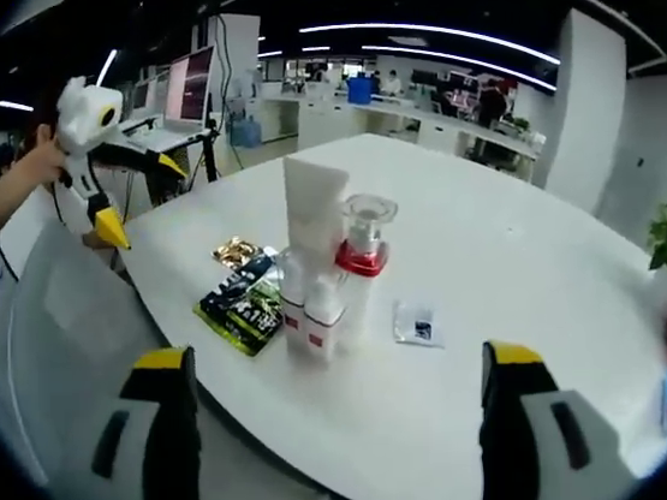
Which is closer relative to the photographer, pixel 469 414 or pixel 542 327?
pixel 469 414

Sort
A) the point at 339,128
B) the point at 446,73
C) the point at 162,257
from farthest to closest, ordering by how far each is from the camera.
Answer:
the point at 446,73, the point at 339,128, the point at 162,257

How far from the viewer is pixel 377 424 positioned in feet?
0.627

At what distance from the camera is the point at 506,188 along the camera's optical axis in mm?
723

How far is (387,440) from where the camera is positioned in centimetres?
17.8

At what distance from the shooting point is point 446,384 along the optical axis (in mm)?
222

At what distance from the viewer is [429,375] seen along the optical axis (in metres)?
0.232

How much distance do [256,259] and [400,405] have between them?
0.916ft

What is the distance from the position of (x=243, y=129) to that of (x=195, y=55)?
303.5 cm

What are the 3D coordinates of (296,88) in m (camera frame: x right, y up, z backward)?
(-0.588, 2.462, -3.268)

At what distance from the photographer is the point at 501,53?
2.829 metres

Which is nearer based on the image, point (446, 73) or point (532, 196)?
point (532, 196)

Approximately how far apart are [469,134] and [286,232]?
7.303 ft

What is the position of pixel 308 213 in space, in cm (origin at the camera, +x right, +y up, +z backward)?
(-2.0, 2.9, -19.6)

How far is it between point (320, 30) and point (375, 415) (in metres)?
6.113

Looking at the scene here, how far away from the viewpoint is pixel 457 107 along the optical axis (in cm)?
336.6

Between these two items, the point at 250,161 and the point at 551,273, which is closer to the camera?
the point at 551,273

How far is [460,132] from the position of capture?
1.940 m

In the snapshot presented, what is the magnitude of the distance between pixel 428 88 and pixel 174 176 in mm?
4900

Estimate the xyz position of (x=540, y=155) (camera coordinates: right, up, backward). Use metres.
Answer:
(2.315, 1.019, -1.971)

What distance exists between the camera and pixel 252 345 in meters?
0.253

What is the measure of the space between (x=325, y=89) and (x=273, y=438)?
10.695 feet

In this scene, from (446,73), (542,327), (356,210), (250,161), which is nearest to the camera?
(356,210)
